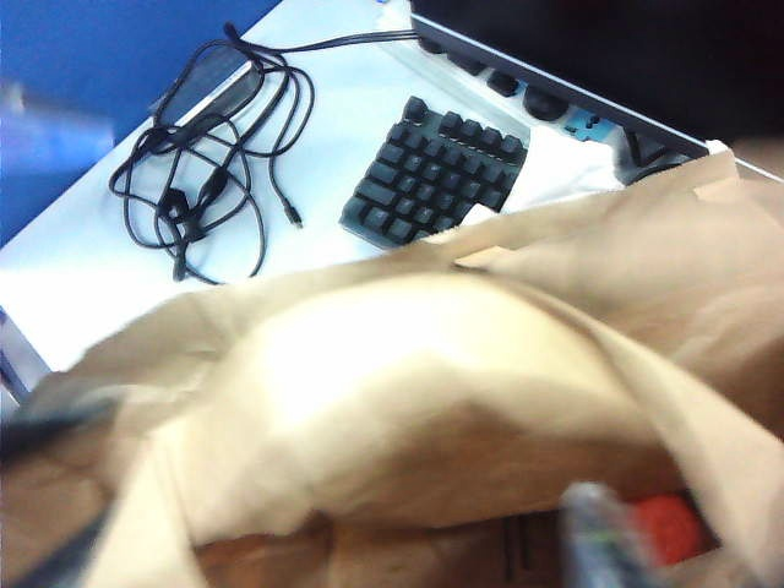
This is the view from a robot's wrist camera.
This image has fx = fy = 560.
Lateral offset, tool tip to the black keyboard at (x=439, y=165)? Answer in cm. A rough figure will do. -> Right: 4cm
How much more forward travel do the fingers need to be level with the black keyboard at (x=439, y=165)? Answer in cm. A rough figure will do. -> Roughly 42cm
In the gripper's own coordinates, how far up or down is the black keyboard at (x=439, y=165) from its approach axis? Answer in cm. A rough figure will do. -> Down: 8cm
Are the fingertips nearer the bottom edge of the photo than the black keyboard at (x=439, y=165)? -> Yes
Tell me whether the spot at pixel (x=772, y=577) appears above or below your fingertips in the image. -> Below
